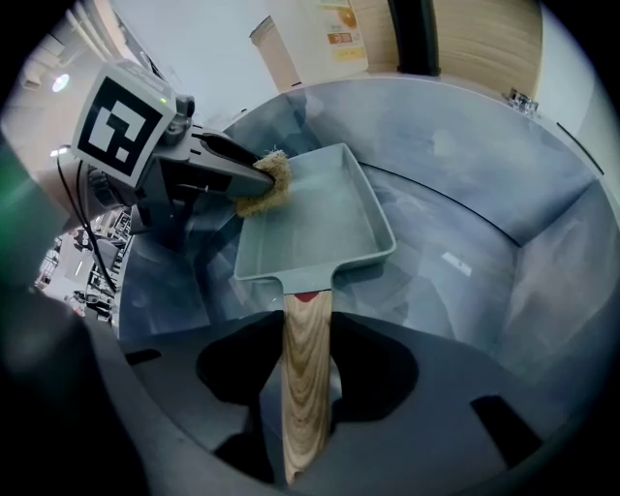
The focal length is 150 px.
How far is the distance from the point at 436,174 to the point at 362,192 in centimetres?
10.1

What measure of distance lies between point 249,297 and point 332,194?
0.18m

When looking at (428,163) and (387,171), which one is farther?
(387,171)

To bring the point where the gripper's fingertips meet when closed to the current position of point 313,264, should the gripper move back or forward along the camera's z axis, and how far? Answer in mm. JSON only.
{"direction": "forward", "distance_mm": 59}

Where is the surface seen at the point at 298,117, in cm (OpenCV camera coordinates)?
(-2.3, -23.5, 22.1)

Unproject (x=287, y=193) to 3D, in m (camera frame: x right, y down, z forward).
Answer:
(-0.031, -0.067, 0.184)

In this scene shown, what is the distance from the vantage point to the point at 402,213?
163mm

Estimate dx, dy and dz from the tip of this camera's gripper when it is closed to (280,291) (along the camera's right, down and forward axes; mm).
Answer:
(-28, 0, 56)

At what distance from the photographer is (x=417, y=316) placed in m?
0.11

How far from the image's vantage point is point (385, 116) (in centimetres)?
12.9

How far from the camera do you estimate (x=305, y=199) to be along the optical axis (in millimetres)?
220

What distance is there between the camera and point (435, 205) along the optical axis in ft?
0.50

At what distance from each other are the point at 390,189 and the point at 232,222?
26.8 centimetres

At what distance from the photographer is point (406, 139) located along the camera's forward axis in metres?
0.13

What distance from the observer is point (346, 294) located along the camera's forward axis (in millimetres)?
140

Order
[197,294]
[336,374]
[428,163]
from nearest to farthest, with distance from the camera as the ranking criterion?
[336,374], [428,163], [197,294]

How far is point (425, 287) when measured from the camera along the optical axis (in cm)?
11.8

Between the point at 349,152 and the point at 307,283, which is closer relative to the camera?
the point at 307,283

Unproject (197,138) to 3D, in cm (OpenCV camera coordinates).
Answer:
(-11.3, -10.6, 10.4)

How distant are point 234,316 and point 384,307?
0.17 m

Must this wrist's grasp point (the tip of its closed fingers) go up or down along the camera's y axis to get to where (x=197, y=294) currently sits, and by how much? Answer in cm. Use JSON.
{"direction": "down", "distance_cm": 2.3}

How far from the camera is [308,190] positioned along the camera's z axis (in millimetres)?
227

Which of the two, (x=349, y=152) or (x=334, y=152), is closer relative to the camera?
(x=349, y=152)

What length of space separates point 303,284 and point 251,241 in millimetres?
109

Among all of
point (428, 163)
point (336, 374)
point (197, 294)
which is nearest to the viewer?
point (336, 374)

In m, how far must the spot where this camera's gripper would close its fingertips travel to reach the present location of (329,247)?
0.09

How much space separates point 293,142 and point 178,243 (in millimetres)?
287
